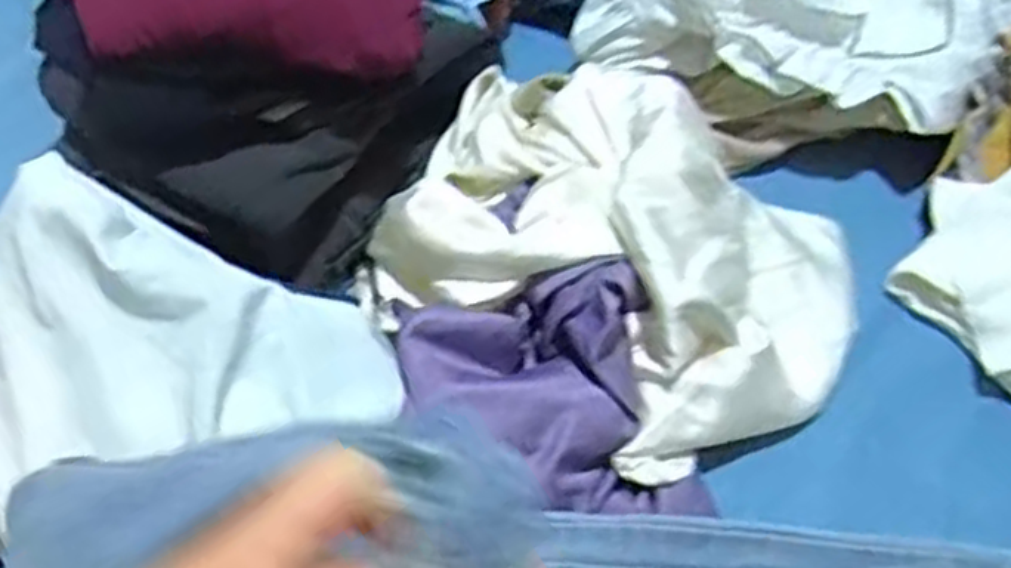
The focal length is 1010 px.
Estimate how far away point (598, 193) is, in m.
0.592
